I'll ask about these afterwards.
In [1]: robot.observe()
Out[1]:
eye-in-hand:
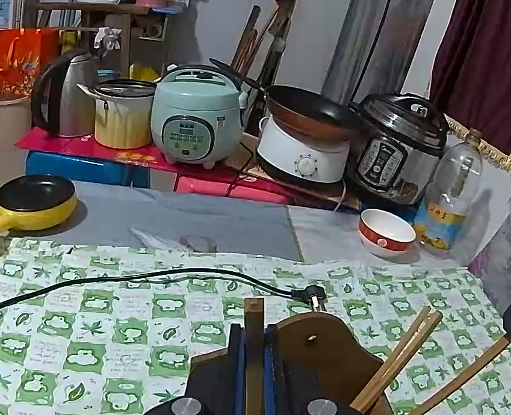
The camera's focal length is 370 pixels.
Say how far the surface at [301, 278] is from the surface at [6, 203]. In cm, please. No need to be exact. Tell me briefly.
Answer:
Approximately 51 centimeters.
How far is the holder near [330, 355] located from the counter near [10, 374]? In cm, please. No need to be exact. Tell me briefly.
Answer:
Roughly 32 centimeters in a straight line.
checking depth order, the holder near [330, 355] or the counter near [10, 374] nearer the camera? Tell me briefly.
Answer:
The holder is closest.
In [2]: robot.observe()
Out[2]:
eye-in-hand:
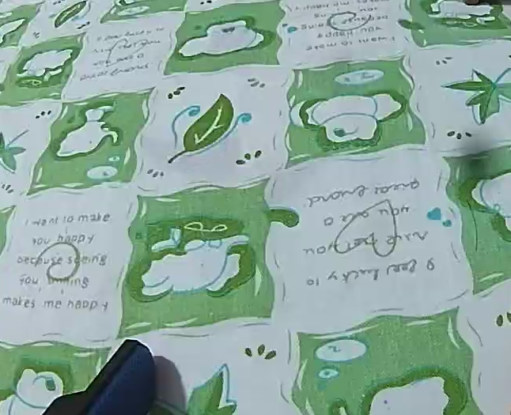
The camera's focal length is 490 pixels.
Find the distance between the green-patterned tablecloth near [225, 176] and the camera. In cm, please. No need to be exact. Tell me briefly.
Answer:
15 centimeters, roughly.
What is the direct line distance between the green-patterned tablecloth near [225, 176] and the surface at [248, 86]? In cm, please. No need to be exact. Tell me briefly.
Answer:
My estimate is 4 centimeters.
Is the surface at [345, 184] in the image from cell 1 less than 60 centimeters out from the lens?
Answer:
no
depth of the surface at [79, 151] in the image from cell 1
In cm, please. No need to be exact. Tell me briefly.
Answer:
It's 83 centimeters away.
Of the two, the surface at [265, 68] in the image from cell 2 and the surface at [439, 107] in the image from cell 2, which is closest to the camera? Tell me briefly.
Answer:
That would be the surface at [439, 107] in the image from cell 2.
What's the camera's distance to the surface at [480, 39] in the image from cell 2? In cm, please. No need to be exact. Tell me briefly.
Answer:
Approximately 17 centimeters.
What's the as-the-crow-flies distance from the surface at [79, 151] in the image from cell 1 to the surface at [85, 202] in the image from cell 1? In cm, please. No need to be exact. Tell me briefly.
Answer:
About 24 centimeters, straight-line.
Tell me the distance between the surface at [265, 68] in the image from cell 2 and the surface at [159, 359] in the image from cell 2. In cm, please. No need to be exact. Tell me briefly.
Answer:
They're about 11 centimeters apart.
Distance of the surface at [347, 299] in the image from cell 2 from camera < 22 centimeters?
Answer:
yes
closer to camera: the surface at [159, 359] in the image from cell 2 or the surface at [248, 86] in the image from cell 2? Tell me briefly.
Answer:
That's the surface at [159, 359] in the image from cell 2.
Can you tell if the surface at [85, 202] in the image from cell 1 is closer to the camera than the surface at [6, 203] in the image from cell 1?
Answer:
no
